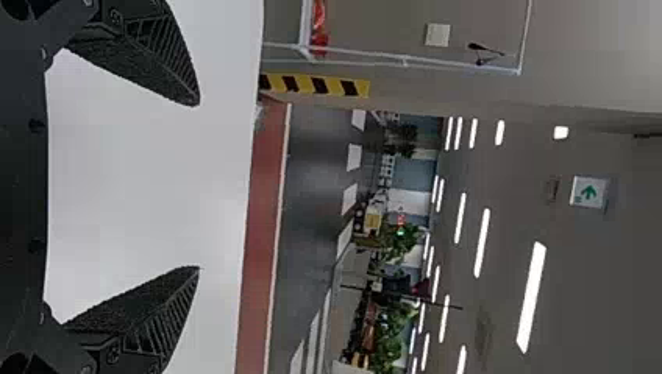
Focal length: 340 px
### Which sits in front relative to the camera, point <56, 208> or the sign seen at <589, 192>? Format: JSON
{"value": "point <56, 208>"}

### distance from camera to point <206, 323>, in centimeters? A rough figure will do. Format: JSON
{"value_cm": 52}

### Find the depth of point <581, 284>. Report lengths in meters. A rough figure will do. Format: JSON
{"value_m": 2.91}

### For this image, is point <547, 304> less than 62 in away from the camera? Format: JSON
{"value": false}

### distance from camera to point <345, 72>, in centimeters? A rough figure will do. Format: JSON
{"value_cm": 207}

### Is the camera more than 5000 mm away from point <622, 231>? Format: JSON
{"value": false}

